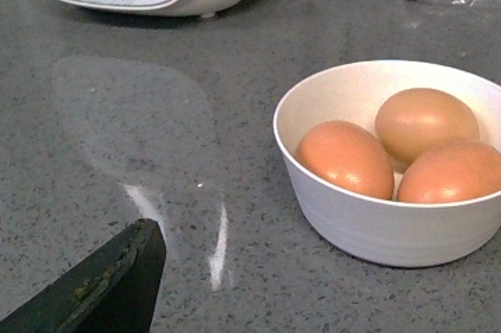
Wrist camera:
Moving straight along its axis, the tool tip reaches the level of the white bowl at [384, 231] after 89 mm.
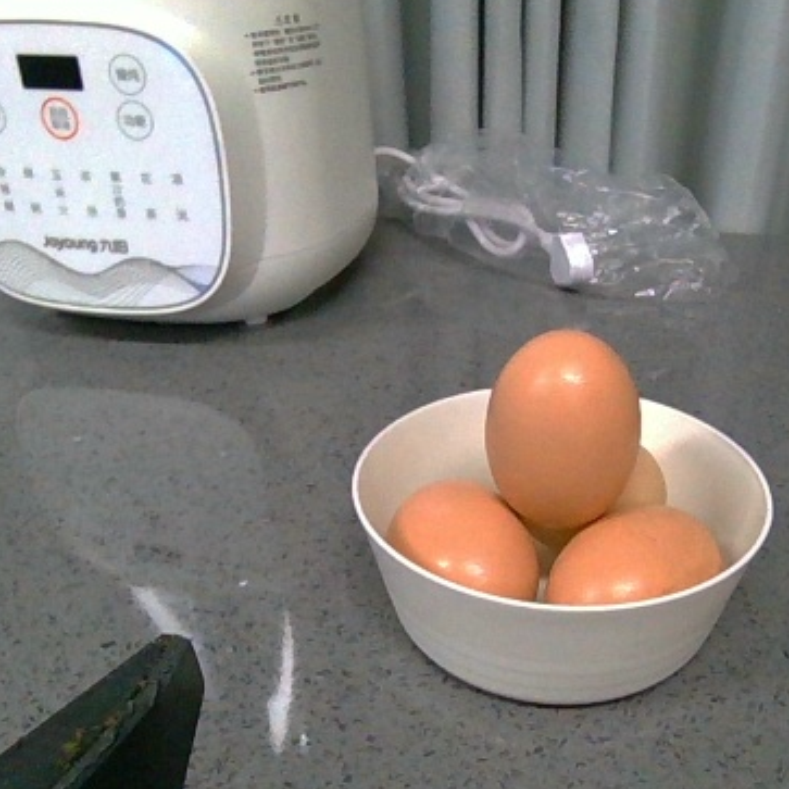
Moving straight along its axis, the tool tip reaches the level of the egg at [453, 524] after 126 mm.
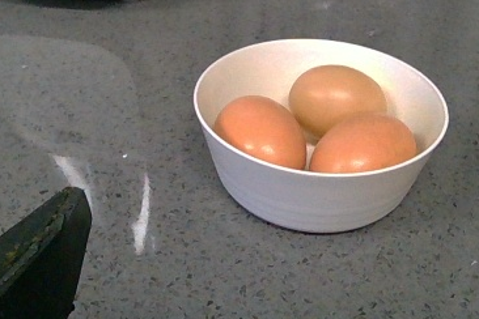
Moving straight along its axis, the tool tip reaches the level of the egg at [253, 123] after 124 mm.
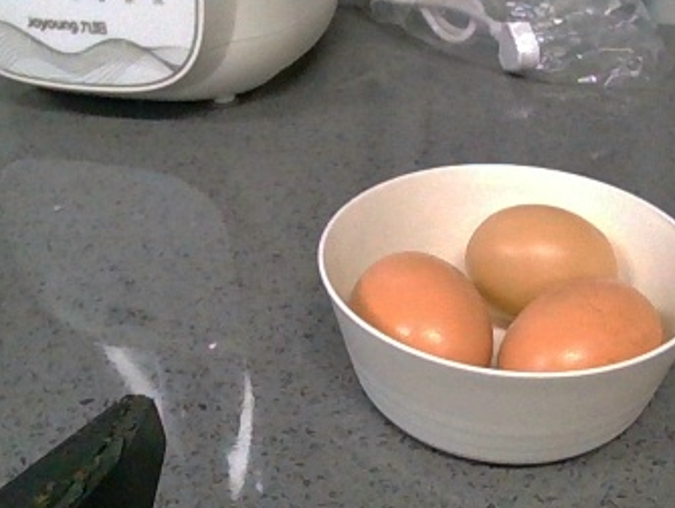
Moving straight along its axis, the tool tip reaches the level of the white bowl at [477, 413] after 90 mm.
